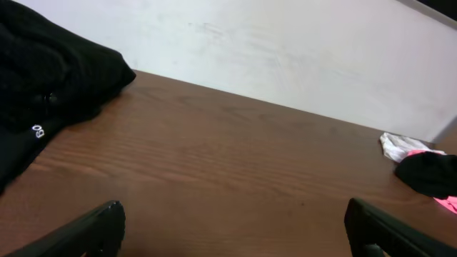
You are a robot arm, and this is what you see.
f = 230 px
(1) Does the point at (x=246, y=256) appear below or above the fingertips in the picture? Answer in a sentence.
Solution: In the picture, the point at (x=246, y=256) is below the fingertips.
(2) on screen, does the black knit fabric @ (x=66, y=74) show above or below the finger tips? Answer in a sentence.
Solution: In the camera image, the black knit fabric @ (x=66, y=74) is above the finger tips.
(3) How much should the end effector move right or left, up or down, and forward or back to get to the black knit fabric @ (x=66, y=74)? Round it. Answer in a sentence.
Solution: It needs 20 centimetres to the left, 1 centimetre up and 21 centimetres forward.
